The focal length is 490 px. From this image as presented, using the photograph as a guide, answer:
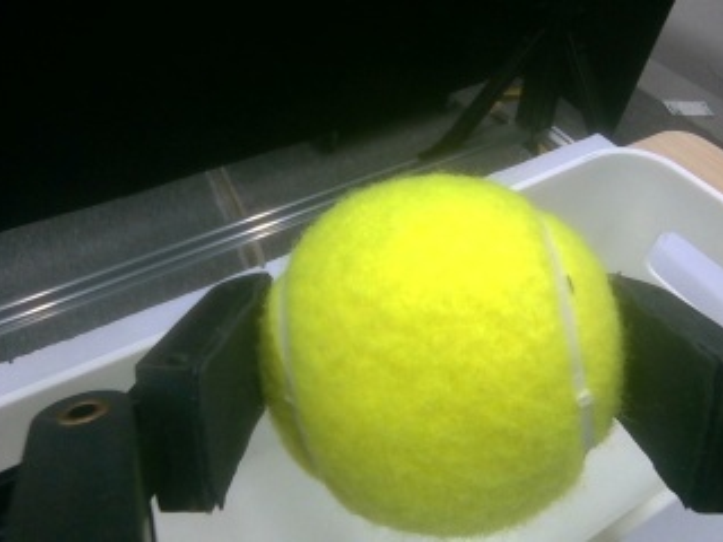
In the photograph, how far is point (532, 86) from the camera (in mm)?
1335

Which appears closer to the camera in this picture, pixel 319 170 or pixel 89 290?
pixel 89 290

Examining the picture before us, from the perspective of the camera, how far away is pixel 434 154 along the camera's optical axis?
1389mm

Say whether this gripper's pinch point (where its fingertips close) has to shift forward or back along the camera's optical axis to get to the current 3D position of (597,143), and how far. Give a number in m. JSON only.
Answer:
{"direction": "forward", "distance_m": 0.224}

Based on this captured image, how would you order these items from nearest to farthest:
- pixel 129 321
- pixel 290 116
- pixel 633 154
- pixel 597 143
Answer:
pixel 633 154
pixel 129 321
pixel 597 143
pixel 290 116

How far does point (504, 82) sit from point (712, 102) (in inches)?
32.36

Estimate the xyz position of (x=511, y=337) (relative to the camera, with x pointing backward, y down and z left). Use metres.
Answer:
(-0.069, 0.009, -0.021)

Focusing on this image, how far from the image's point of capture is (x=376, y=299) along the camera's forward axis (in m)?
0.071

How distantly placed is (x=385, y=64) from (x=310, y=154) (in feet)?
1.048

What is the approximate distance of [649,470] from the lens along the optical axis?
0.614 feet

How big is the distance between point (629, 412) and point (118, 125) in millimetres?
1214

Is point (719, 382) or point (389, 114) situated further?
point (389, 114)

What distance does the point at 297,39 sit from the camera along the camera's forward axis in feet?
3.647

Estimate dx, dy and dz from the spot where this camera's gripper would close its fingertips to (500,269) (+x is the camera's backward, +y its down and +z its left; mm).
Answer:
(40, -7, -5)

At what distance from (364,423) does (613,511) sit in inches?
6.26

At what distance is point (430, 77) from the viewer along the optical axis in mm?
1338

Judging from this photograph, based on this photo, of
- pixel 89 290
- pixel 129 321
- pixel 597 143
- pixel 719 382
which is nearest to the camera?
pixel 719 382

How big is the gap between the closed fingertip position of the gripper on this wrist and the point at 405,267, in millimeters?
42

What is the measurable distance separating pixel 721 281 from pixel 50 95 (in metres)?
1.151

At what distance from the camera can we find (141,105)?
1.084 metres

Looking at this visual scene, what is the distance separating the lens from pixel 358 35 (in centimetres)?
116.0

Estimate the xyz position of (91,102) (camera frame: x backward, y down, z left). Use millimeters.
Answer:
(-1037, -347, 553)

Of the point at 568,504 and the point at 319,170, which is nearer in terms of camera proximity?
the point at 568,504

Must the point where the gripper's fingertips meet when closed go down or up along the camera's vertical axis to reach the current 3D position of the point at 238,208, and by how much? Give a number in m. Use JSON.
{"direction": "up", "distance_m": 0.164}

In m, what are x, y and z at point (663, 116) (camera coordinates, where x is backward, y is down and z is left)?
(-1.510, -0.497, -0.967)

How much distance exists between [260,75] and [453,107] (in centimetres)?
64.8

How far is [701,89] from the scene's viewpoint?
5.244 ft
